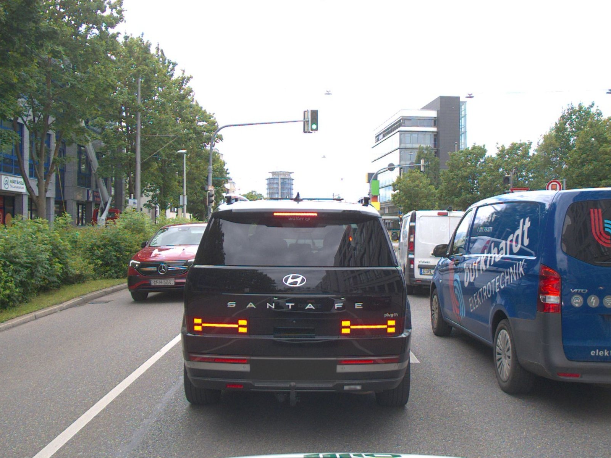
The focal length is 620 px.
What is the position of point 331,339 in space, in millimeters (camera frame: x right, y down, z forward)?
(185, 749, 4363)

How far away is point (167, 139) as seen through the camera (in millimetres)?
42449

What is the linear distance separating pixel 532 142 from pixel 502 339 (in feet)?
186

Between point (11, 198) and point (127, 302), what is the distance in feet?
95.4

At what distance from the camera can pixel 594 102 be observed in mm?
61544

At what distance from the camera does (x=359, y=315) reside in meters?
4.39

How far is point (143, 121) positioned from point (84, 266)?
27.6 meters

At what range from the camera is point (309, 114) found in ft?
90.7

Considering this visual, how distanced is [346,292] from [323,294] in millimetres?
165

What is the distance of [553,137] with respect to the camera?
61569 mm

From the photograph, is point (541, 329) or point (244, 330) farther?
point (541, 329)

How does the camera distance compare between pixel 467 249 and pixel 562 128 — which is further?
pixel 562 128

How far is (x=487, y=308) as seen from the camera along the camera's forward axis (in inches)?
254

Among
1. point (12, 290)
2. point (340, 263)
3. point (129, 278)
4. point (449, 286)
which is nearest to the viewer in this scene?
point (340, 263)

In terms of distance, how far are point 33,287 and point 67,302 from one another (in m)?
0.73

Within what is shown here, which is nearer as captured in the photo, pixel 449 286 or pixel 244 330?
pixel 244 330

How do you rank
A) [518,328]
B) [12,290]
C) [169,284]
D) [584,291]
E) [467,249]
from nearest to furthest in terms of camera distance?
[584,291] → [518,328] → [467,249] → [12,290] → [169,284]

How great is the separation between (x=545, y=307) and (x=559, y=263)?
1.31 feet

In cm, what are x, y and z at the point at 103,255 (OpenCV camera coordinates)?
(-540, 67, 1665)

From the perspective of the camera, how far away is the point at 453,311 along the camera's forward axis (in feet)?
26.9

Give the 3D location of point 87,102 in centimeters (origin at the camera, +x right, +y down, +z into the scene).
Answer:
(-988, -549, 2816)

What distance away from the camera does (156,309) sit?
1190 centimetres

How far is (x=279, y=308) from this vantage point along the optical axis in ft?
14.2
